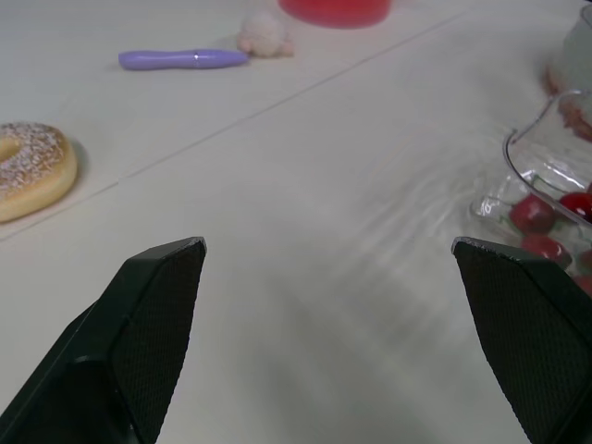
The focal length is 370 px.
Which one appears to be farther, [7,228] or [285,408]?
[7,228]

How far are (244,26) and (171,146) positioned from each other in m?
0.182

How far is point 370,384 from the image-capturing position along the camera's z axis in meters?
0.201

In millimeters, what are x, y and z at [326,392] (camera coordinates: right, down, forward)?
(15, 93, 196)

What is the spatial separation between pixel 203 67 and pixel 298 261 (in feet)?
0.828

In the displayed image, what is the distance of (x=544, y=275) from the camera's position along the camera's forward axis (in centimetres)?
7.0

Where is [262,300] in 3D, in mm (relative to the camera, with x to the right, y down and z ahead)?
(-22, 49, 227)

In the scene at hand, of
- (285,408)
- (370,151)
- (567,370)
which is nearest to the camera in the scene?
(567,370)

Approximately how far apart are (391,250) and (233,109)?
7.86 inches

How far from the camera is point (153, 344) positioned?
0.068 m

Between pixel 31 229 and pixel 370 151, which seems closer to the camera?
pixel 31 229

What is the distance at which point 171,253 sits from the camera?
0.080 m

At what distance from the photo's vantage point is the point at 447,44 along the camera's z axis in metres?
0.458

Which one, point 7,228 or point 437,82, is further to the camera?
point 437,82

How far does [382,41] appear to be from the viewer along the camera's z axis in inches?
17.85

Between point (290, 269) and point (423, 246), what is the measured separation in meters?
0.099

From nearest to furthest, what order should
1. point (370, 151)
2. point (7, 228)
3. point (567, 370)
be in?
point (567, 370)
point (7, 228)
point (370, 151)

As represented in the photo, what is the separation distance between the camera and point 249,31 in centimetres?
39.6

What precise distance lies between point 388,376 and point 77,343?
0.604 ft

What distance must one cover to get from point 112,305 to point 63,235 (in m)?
0.225

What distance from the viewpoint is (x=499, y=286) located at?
0.264 ft

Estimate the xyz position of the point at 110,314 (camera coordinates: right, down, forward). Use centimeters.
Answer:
(-3.2, 1.6, 6.1)

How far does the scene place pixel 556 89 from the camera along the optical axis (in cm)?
40.2
